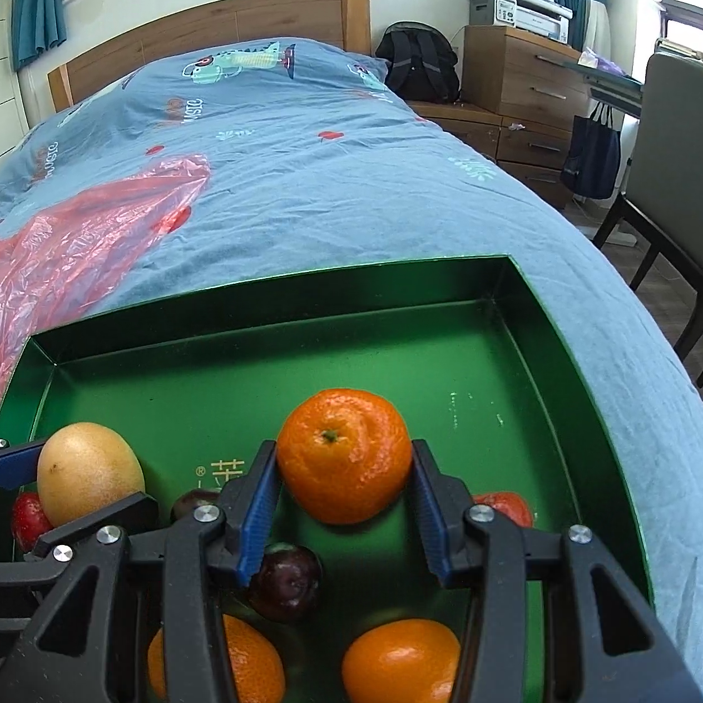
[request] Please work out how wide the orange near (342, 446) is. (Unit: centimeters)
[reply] 4.1
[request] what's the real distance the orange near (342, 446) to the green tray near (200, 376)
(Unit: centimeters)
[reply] 10.2
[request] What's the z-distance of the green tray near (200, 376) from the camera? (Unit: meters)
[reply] 0.165
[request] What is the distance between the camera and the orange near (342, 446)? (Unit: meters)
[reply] 0.094
